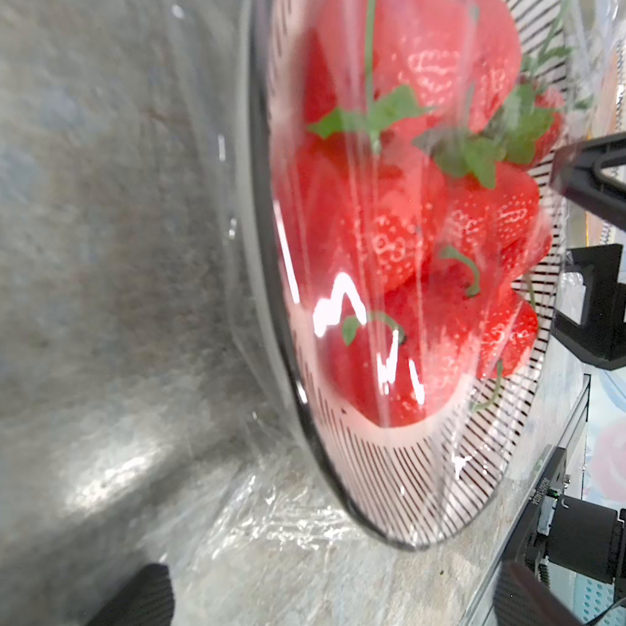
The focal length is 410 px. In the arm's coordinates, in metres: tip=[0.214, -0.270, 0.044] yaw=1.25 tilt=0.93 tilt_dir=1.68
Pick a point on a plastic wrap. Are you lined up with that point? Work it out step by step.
Plastic wrap: pixel (284, 517)
Going straight down, the gripper lands at: (249, 528)
Gap right in the picture ≈ 0.014 m
Gap up in the picture ≈ -0.003 m
Picture right, in the arm's axes = (cos(yaw), sin(yaw)) = (cos(1.25), sin(1.25)) = (0.315, 0.949)
Picture up, in the arm's axes = (-sin(yaw), cos(yaw)) = (-0.949, 0.315)
Move = gap right × picture right + gap up × picture up = 0.014 × (0.315, 0.949) + (-0.003) × (-0.949, 0.315) = (0.007, 0.012) m
New position = tip + move = (0.214, -0.270) + (0.007, 0.012) = (0.221, -0.258) m
Length of the move = √(0.007² + 0.012²) = 0.014 m
Lined up (within 0.02 m)? 0.014 < 0.02, so yes
